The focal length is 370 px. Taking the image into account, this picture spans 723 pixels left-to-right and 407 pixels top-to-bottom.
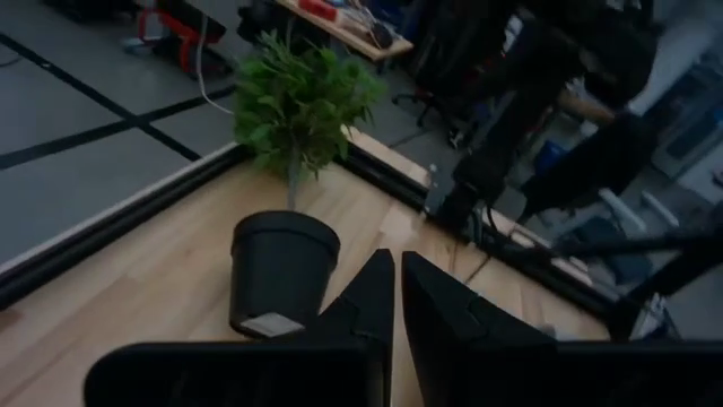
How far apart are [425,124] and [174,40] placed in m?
2.332

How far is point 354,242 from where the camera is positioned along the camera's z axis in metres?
0.562

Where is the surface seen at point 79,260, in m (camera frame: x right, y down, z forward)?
(-0.282, 0.053, 0.358)

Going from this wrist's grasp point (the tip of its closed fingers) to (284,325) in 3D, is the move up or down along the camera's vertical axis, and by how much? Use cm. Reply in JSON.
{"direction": "down", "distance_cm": 9.1}

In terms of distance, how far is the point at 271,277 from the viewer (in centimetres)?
33.7

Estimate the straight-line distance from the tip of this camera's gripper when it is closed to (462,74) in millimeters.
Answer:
258

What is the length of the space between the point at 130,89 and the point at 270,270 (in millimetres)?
2224

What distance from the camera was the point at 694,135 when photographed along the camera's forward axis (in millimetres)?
4479

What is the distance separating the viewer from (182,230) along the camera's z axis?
443 mm

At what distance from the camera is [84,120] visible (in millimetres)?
1721

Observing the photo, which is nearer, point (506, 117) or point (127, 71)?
point (506, 117)

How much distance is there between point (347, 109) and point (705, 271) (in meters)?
0.635

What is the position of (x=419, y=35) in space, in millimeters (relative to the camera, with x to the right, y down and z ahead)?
(682, -2094, 4452)

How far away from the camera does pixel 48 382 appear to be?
0.932 feet

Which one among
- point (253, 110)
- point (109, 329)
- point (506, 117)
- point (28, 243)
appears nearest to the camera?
point (109, 329)

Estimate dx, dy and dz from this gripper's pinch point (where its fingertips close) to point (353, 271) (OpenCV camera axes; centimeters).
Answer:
(-2.5, 7.3, 40.6)

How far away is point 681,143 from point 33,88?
6.264 metres

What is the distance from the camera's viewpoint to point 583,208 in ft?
6.462

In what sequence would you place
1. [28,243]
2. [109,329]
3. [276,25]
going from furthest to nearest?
[276,25]
[28,243]
[109,329]

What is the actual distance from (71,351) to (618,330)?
0.817m

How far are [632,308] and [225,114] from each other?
2.236m

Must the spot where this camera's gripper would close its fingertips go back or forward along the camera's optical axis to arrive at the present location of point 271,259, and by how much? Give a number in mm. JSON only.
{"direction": "forward", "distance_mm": 234}

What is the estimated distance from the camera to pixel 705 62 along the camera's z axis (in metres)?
4.197

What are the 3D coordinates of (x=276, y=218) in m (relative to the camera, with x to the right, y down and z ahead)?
(-0.087, 0.012, 0.362)

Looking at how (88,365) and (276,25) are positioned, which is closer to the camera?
(88,365)

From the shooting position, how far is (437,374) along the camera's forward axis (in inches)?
2.83

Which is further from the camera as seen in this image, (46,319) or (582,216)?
(582,216)
